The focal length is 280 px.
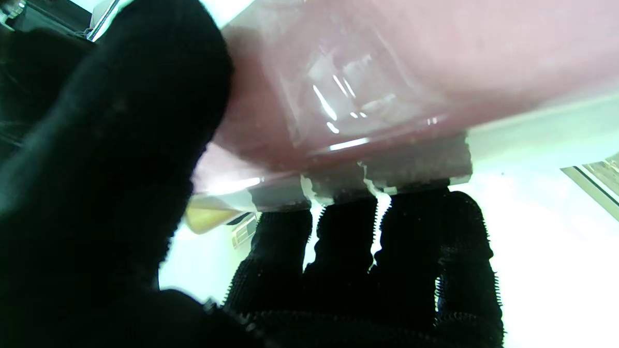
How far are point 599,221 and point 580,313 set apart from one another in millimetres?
142

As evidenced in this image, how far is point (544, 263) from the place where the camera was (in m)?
0.45

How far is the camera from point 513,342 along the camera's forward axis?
1.444ft

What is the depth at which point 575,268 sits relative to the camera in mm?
427

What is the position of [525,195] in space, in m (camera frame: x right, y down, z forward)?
(0.382, 0.039, 0.496)

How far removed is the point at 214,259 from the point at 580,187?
0.93m

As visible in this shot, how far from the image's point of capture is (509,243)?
48.9cm

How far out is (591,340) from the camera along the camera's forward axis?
0.39m

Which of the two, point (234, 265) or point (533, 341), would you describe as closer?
point (533, 341)

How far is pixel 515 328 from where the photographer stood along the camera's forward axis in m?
0.44

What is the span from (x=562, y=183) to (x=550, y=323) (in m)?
0.23

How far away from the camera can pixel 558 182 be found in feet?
1.55

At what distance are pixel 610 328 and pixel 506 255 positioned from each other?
0.15 m

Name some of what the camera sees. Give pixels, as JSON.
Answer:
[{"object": "pouch", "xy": [389, 69]}]

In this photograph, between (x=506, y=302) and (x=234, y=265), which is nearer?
(x=506, y=302)

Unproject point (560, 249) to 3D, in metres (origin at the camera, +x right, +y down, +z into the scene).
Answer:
(0.403, 0.122, 0.445)

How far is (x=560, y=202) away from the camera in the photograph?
1.520 feet

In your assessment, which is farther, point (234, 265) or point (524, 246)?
point (234, 265)
